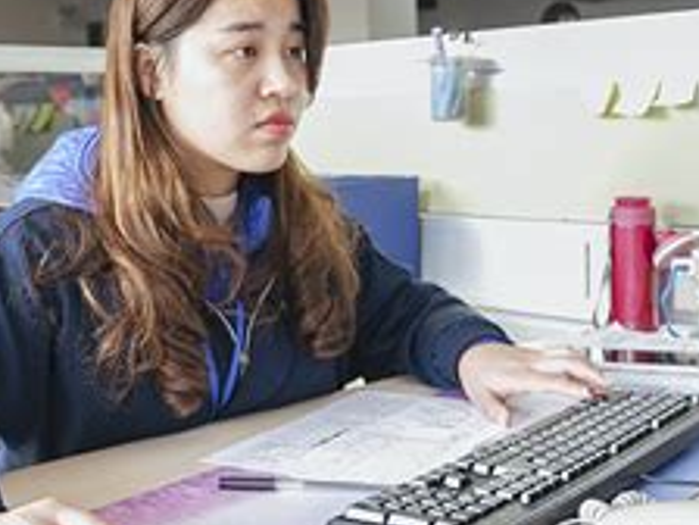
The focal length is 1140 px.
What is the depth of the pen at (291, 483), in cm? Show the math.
Opposite edges: (217, 485), (382, 485)
Physical size across the view ≈ 13.5 cm
Apparent size = 382 - 217 = 165 px
Depth = focal length * physical size / apparent size = 1140 * 13.5 / 165 = 93.3 cm
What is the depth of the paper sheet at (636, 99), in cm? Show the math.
Opposite edges: (615, 109), (660, 96)
Physical size across the view ≈ 7.1 cm
Apparent size = sqrt((660 - 615)^2 + (109 - 96)^2) = 47 px
Depth = focal length * physical size / apparent size = 1140 * 7.1 / 47 = 172.2 cm
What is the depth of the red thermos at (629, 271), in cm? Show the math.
Opposite edges: (632, 195), (632, 330)
Physical size across the view ≈ 19.6 cm
Apparent size = 330 - 195 = 135 px
Depth = focal length * physical size / apparent size = 1140 * 19.6 / 135 = 165.5 cm
